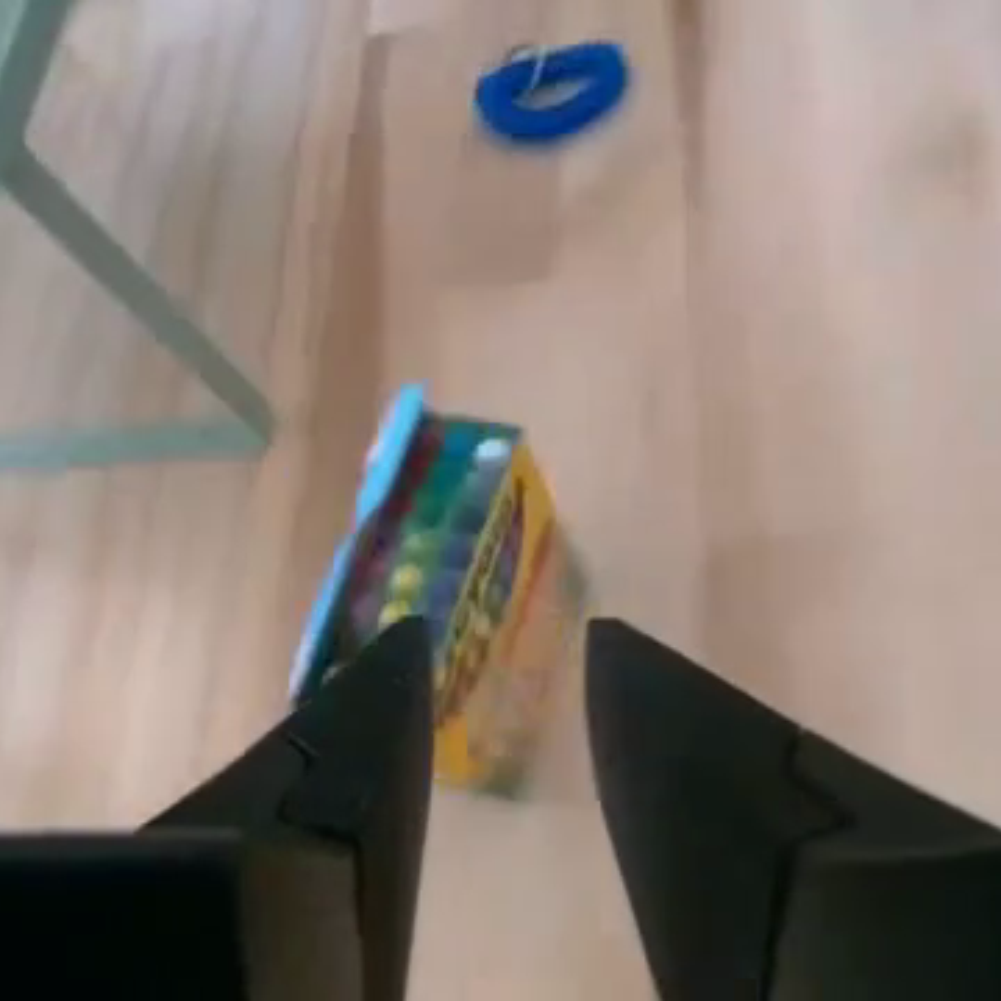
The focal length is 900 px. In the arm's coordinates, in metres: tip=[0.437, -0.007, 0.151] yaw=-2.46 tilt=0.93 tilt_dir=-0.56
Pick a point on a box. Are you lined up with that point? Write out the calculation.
Box: pixel (457, 557)
Where the gripper would land, going straight down: (714, 850)
Gap right in the picture ≈ -0.026 m
Gap up in the picture ≈ 0.041 m
Picture right, in the arm's axes = (cos(yaw), sin(yaw)) = (cos(-2.46), sin(-2.46)) = (-0.777, -0.630)
Picture up, in the arm's axes = (-sin(yaw), cos(yaw)) = (0.630, -0.777)
Move = gap right × picture right + gap up × picture up = -0.026 × (-0.777, -0.630) + 0.041 × (0.630, -0.777) = (0.046, -0.015) m
Target = tip + move = (0.437, -0.007) + (0.046, -0.015) = (0.483, -0.022) m
Length of the move = √(0.046² + (-0.015)²) = 0.048 m
Lined up (within 0.02 m)? 0.048 ≥ 0.02, so no
